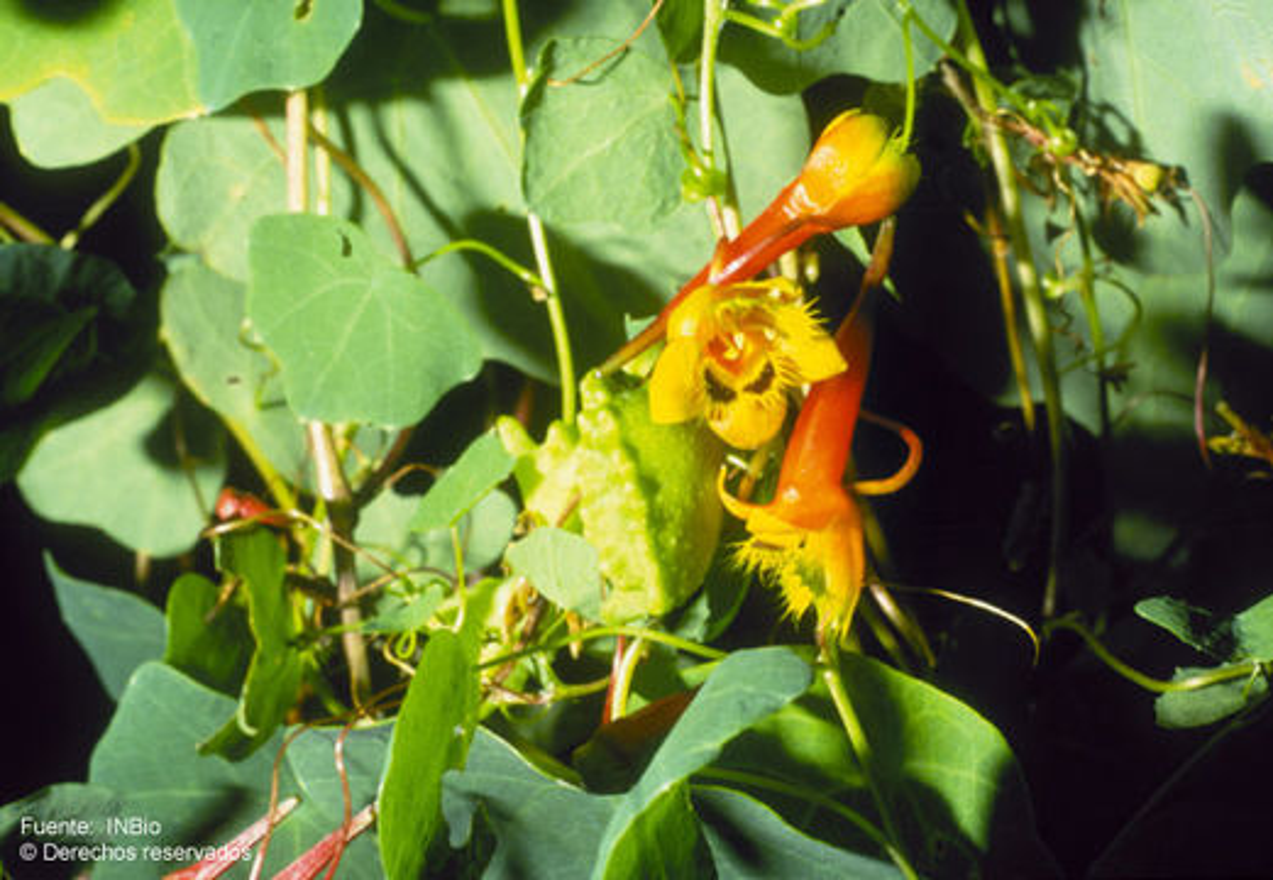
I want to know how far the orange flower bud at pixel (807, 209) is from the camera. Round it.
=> I'd say 11 centimetres.
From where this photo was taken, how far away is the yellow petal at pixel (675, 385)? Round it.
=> 11 centimetres or so.
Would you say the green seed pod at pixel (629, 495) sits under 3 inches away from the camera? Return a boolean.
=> false
